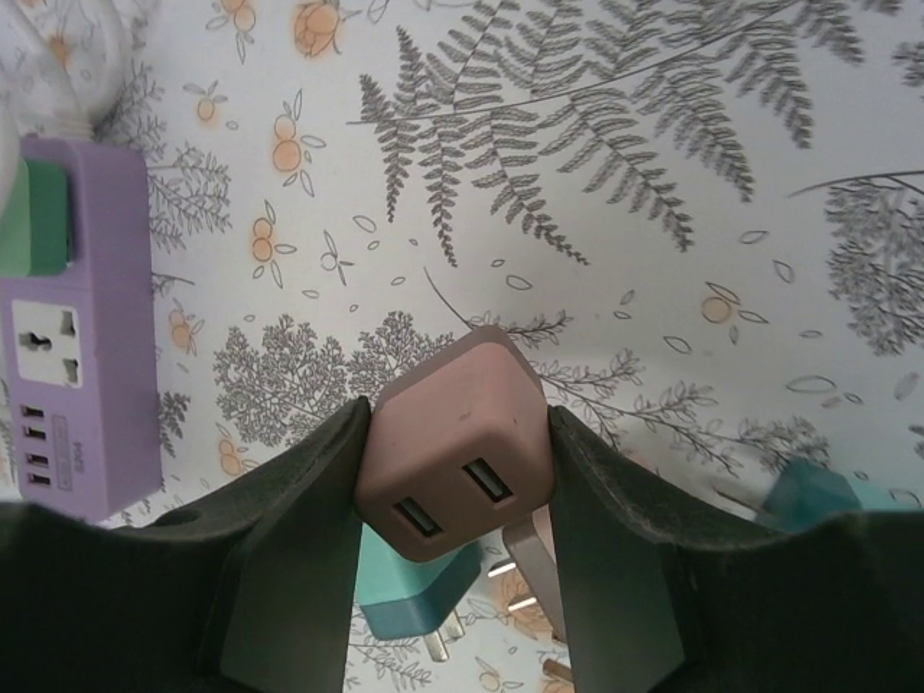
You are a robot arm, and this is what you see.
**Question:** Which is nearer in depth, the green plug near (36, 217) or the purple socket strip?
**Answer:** the green plug

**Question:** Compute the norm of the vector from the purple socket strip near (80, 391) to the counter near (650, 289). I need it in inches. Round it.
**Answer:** 9 inches

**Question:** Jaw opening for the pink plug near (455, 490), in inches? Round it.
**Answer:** 2 inches

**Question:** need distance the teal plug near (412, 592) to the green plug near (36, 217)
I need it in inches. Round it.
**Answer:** 7 inches

